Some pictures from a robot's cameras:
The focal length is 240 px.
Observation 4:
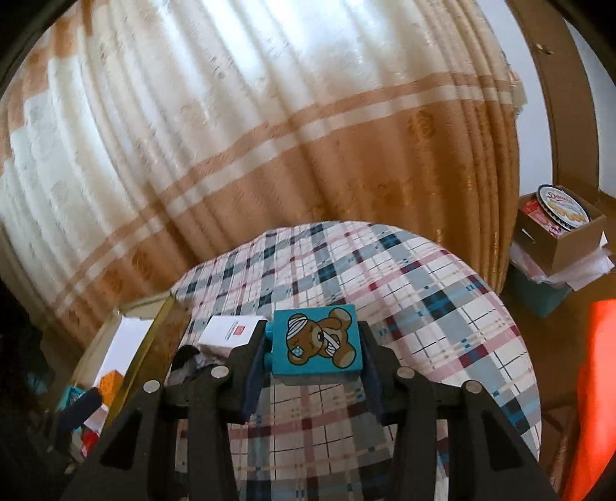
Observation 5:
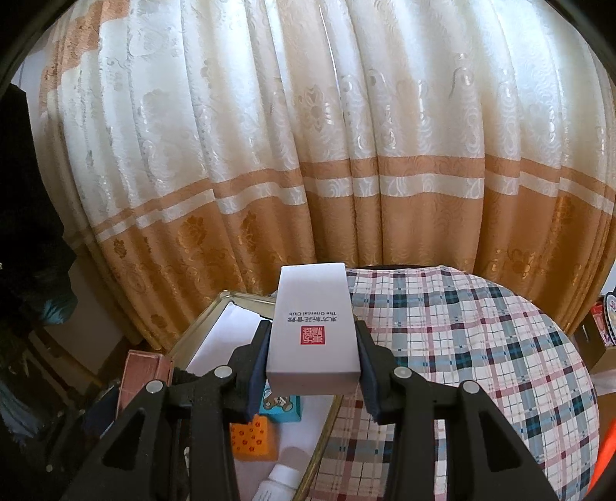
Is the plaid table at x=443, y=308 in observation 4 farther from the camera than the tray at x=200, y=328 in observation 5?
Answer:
no
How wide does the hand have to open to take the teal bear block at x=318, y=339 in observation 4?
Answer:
~38 mm
